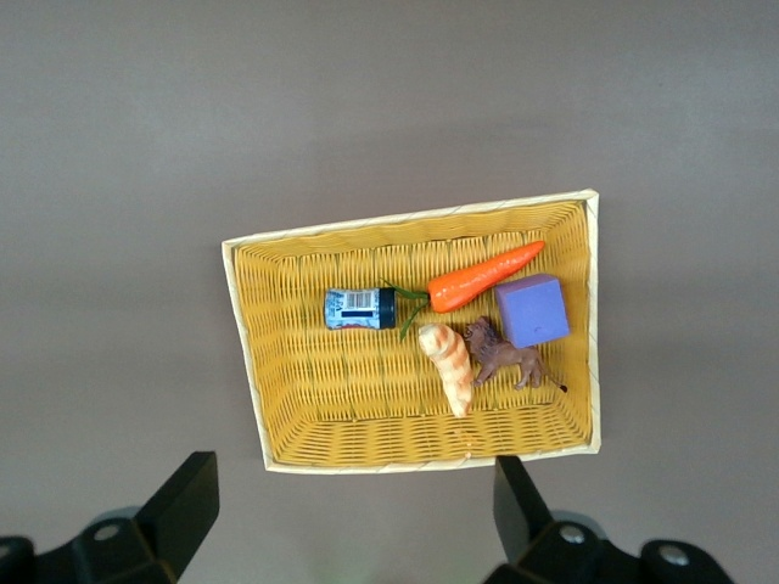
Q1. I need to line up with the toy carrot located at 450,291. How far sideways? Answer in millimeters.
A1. right 79 mm

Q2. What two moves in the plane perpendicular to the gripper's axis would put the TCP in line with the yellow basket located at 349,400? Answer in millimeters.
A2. left 39 mm / down 124 mm

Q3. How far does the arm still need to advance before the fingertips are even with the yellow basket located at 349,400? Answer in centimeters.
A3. 41.7 cm

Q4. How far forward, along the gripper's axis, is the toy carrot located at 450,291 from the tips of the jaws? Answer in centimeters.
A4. 36.3 cm

